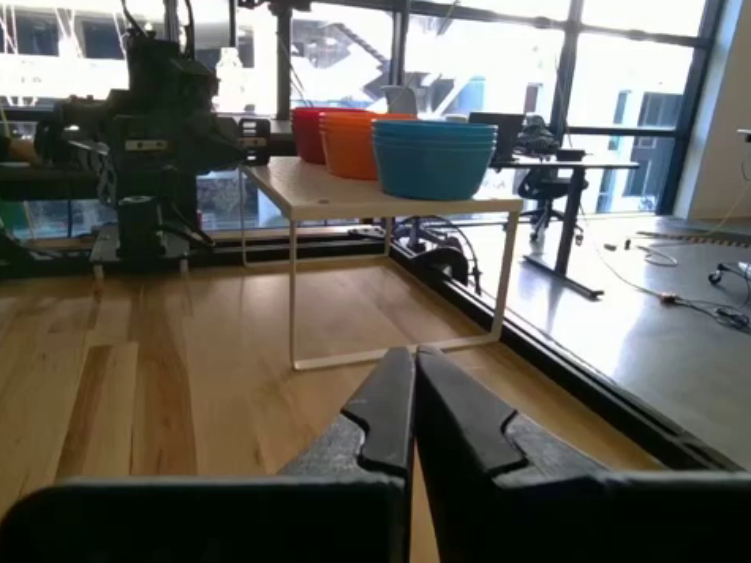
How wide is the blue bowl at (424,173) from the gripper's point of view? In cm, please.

roughly 4.5 cm

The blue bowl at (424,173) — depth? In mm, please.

roughly 472 mm

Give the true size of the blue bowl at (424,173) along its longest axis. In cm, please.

roughly 9.9 cm

